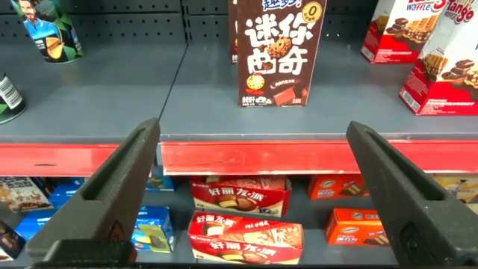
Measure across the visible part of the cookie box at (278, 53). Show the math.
True size ≈ 8.9 cm
Endpoints: (238, 53), (316, 53)
Size in pixels = 316 - 238 = 78 px
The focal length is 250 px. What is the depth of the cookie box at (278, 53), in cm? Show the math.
Depth = focal length · true size / size in pixels = 250 · 8.9 / 78 = 28.5 cm
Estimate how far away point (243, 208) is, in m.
0.647
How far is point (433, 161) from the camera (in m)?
0.297
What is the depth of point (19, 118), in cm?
31.8
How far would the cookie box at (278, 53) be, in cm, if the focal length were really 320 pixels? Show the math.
Depth = focal length · true size / size in pixels = 320 · 8.9 / 78 = 36.5 cm
